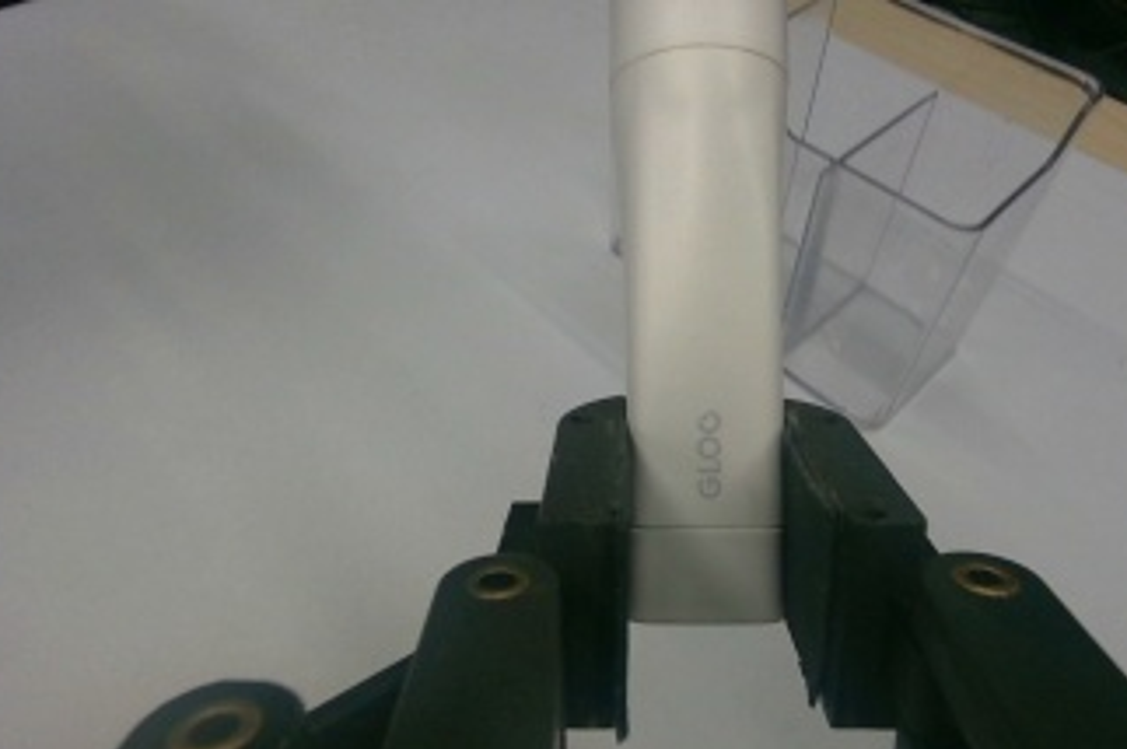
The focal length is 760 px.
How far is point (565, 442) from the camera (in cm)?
9.4
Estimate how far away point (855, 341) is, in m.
0.228
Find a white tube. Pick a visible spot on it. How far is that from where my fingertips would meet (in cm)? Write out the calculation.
Where the fingertips would meet: at (692, 463), depth ≈ 11.2 cm
White tube: at (698, 47), depth ≈ 9.3 cm
Ahead = object depth − fingertip depth = 9.3 − 11.2 = -1.9 cm
Right of the fingertips ≈ -0.1 cm
Down from the fingertips ≈ -5.2 cm
Distance = √(ahead² + right² + down²) = √((-1.9)² + (-0.1)² + (-5.2)²) = 5.5 cm
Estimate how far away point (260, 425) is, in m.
0.246
